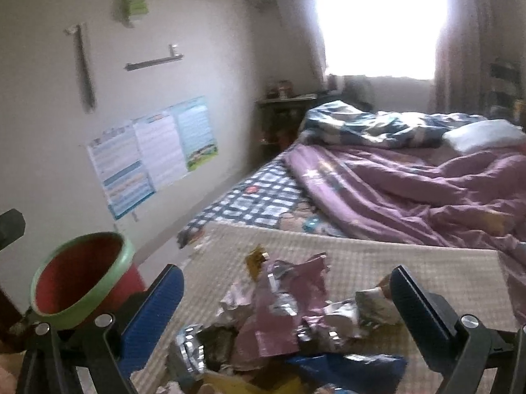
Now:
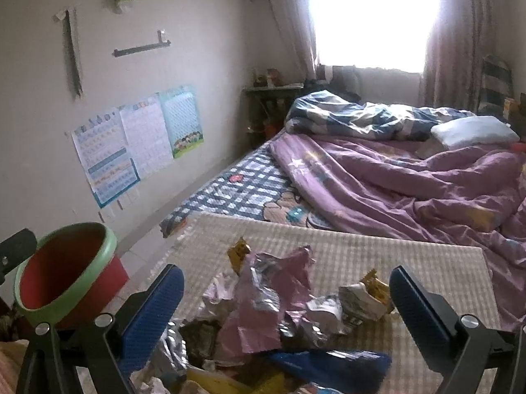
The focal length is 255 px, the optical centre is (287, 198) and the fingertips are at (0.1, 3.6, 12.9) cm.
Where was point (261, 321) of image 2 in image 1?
[278, 325]
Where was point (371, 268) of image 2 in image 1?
[386, 274]
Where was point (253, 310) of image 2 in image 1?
[270, 315]
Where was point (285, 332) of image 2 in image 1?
[302, 337]
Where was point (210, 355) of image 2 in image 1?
[227, 359]
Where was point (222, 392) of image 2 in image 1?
out of view
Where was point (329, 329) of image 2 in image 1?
[345, 333]
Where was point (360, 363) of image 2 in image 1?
[376, 366]
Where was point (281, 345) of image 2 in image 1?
[298, 348]
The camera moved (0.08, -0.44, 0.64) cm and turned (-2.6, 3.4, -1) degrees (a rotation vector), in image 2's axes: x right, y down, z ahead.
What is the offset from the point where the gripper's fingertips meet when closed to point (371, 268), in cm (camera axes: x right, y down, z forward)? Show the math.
Match in image 1: (386, 274)
Lens distortion: too large to triangulate
Depth ≈ 32.9 cm
Right of the camera ≈ 11.6 cm
Down from the camera ≈ 9.8 cm
Offset = (right, down, depth) - fingertips = (11.6, 9.8, 32.9) - (0.1, 3.6, 12.9) = (11.5, 6.2, 20.0) cm
Between the fingers? no
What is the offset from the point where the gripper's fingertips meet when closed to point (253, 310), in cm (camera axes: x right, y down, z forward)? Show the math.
Match in image 1: (270, 315)
Lens distortion: too large to triangulate
Depth ≈ 20.5 cm
Right of the camera ≈ -2.9 cm
Down from the camera ≈ 9.8 cm
Offset = (right, down, depth) - fingertips = (-2.9, 9.8, 20.5) - (0.1, 3.6, 12.9) = (-3.0, 6.2, 7.6) cm
Between the fingers? no
